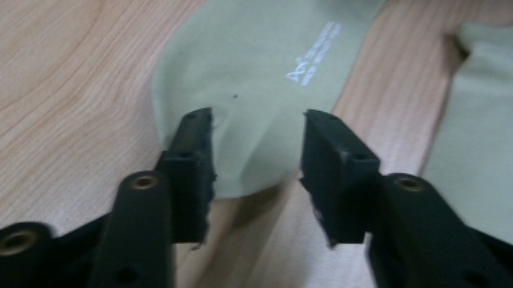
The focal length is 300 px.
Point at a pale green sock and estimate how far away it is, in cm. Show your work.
Pixel: (257, 58)
Edges: (202, 7), (339, 91)
Span in the image = √((339 − 202)² + (91 − 7)²) = 161 px
Actual span ≈ 8.2 cm
Distance = focal length × actual span / span in the image = 300 × 8.2 / 161 = 15.3 cm
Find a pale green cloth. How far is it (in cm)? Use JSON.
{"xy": [473, 169], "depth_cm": 12.6}
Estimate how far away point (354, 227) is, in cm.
7.8
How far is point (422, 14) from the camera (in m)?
0.161
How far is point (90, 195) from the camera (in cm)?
11.6
